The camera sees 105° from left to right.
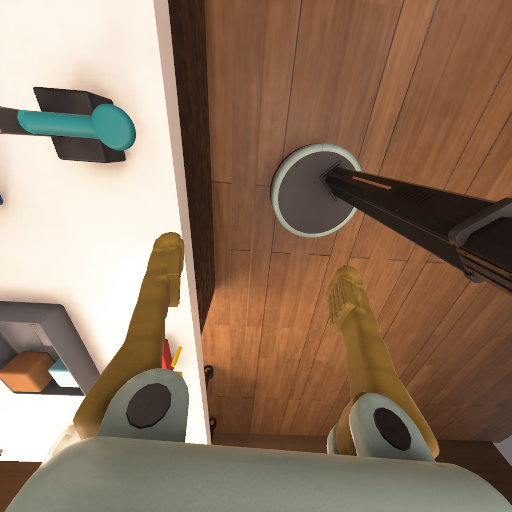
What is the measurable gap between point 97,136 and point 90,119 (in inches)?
0.71

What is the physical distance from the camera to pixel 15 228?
0.28 m

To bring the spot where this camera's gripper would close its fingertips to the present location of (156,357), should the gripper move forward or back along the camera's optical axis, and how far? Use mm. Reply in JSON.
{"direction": "back", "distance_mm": 75}

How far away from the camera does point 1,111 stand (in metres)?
0.14

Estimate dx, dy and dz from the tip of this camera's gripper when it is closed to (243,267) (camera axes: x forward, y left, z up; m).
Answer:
(1.191, 0.088, -0.070)

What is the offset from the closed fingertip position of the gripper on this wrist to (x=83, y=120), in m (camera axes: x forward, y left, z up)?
(0.000, 0.122, 0.101)

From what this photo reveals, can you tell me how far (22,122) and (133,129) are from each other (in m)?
0.08

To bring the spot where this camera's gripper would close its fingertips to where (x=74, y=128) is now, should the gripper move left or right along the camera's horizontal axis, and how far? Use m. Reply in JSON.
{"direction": "left", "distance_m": 0.130}

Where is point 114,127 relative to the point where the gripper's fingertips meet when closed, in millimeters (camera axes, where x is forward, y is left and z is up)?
(-8, 95, 91)

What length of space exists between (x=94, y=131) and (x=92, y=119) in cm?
1.6

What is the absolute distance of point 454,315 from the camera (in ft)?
5.06

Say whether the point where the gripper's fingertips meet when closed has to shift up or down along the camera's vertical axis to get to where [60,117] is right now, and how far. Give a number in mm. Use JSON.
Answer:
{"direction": "up", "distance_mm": 103}

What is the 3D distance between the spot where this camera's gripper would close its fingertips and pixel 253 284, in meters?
1.27

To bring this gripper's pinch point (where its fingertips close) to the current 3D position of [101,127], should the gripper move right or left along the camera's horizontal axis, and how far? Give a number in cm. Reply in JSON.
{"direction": "left", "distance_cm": 10.3}

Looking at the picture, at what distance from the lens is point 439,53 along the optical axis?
0.82 meters

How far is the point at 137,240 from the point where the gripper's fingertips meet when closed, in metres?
0.24

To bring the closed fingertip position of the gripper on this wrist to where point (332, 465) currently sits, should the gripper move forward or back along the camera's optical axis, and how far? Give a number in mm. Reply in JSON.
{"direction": "back", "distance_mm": 99}

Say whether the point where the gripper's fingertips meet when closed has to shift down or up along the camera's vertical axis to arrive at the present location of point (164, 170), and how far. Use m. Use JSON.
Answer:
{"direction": "up", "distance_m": 0.114}

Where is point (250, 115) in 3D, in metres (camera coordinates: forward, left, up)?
(0.920, 0.026, 0.661)

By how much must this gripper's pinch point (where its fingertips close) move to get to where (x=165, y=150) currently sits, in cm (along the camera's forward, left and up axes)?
(9.7, 11.1, 13.3)
